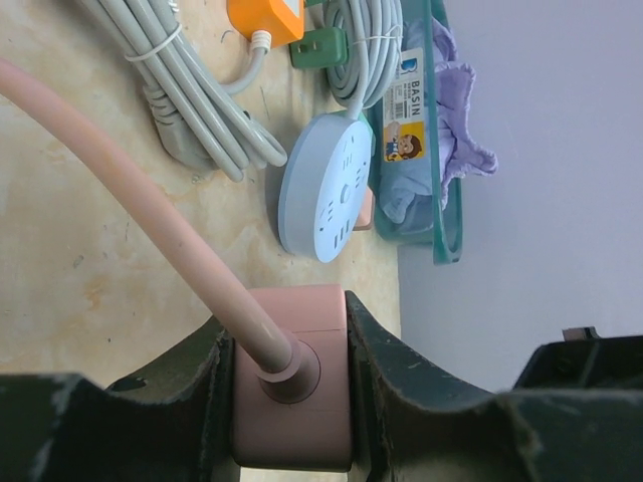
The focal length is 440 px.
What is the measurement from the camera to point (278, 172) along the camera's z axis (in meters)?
0.323

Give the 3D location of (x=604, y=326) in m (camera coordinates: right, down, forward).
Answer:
(0.398, 0.121, 0.635)

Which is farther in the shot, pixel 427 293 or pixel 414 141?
pixel 427 293

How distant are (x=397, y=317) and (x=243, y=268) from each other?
0.407 metres

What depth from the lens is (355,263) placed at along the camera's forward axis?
18.75 inches

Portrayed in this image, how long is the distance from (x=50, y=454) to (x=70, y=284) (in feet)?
0.507

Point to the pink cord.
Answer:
[111, 171]

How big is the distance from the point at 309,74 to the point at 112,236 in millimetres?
263

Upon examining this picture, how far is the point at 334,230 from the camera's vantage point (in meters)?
0.331

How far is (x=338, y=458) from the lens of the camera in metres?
0.097

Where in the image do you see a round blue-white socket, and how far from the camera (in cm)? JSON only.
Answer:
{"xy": [324, 191], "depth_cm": 28.7}

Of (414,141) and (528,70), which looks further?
(528,70)

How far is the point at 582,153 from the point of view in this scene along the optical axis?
646mm

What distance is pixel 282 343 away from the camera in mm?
90

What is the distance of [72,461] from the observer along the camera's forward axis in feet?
0.104

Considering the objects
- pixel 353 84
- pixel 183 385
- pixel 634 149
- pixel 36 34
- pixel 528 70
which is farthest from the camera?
pixel 528 70

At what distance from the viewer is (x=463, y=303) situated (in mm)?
707

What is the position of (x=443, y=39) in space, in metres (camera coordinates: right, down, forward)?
(0.165, -0.274, 0.599)

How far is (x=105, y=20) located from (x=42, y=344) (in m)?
0.123
